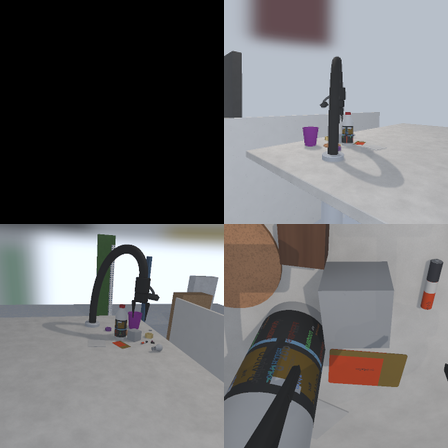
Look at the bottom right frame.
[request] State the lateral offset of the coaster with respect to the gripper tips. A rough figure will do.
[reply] Left: 12 cm.
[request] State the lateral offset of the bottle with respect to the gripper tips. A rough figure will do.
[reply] Left: 7 cm.
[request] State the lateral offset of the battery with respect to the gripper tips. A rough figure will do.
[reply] Right: 5 cm.
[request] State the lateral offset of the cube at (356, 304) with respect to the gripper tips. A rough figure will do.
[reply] Left: 1 cm.
